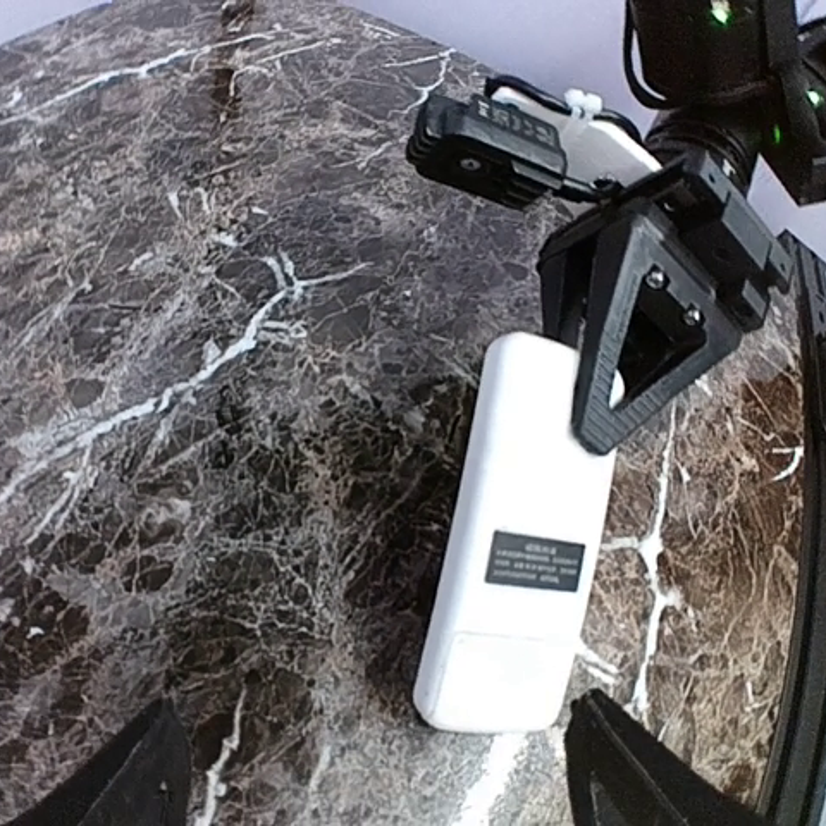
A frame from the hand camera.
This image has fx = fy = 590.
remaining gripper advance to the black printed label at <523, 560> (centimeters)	8.6
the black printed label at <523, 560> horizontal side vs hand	right
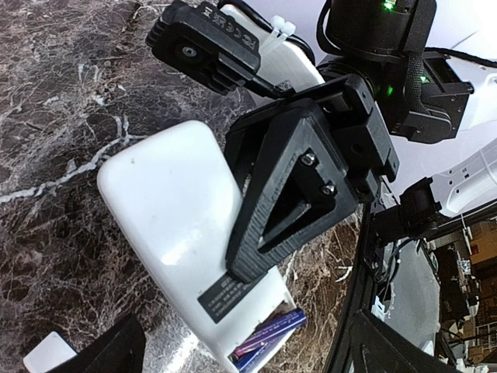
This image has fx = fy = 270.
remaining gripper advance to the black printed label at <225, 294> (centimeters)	2.0
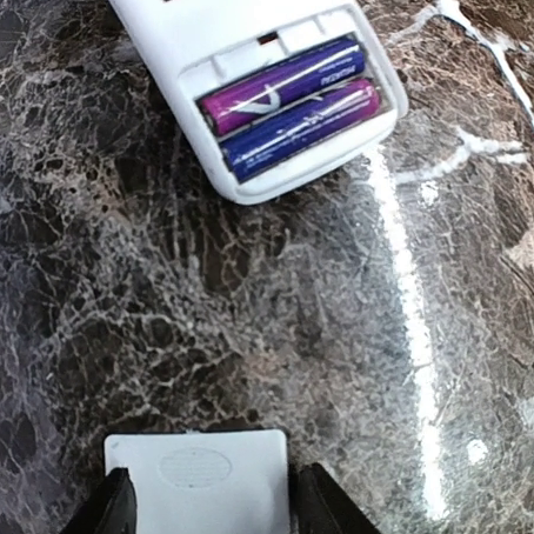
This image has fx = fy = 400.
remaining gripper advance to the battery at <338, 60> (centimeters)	3.4
